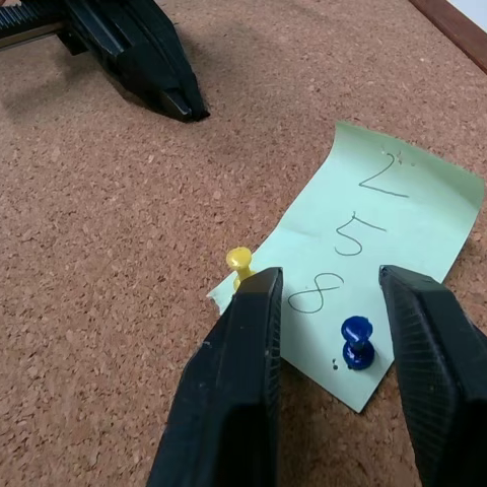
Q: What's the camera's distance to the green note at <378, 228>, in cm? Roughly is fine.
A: I'd estimate 12 cm.
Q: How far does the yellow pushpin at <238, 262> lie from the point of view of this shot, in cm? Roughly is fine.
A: 10 cm or so.
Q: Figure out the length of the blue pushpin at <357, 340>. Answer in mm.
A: 13 mm end to end.
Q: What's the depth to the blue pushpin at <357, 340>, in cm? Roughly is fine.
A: It's about 9 cm away.
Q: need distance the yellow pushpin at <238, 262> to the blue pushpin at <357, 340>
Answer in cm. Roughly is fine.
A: About 3 cm.
